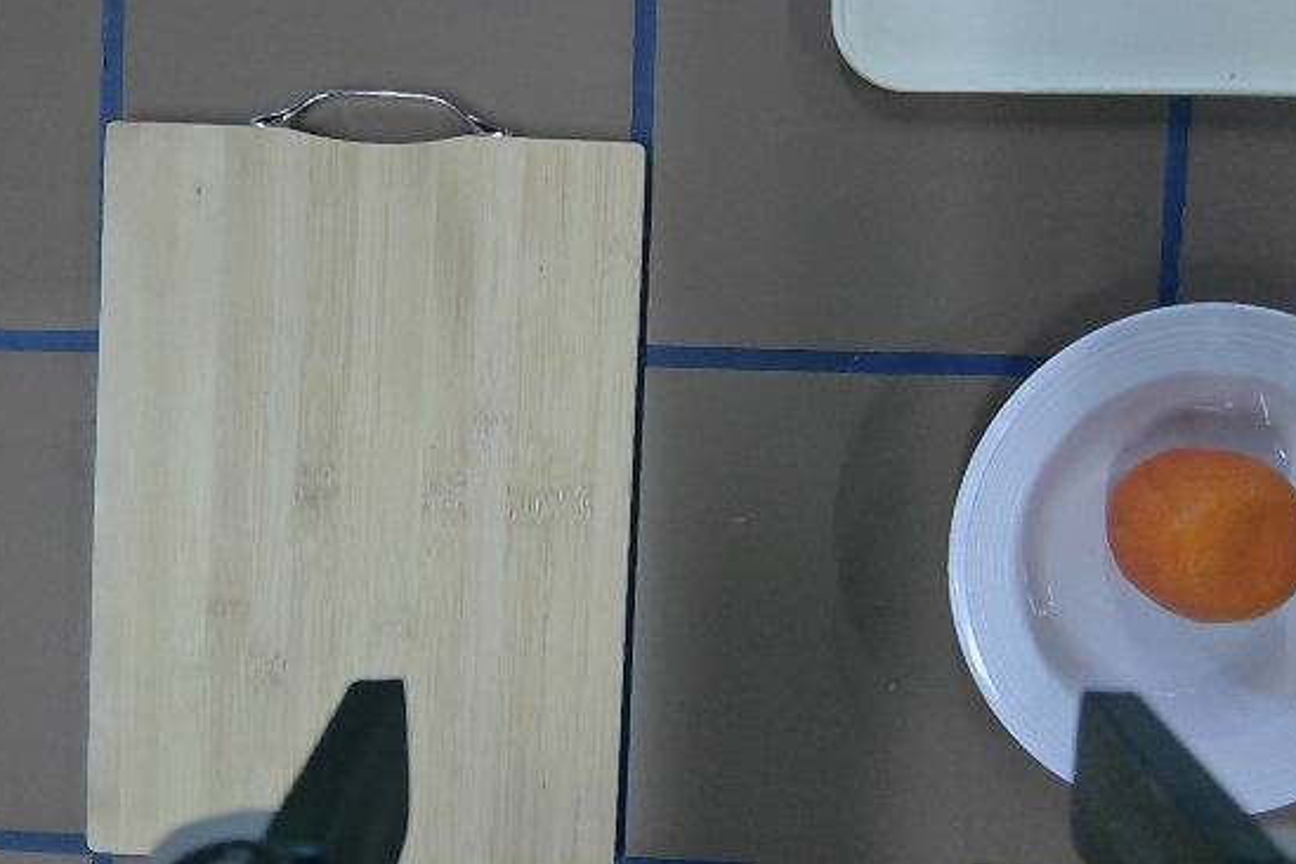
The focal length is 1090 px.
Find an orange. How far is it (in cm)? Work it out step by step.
Position in the image: (1205, 520)
Edges: (1208, 449), (1208, 619)
Size in pixels = 619 − 449 = 170 px
Physical size ≈ 7.0 cm
Distance from the camera = focal length × physical size / size in pixels = 1090 × 7.0 / 170 = 44.9 cm
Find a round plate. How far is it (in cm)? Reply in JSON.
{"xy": [1261, 697], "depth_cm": 49.0}
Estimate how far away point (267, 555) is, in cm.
50.1
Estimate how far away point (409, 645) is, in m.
0.500
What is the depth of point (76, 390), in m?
0.511
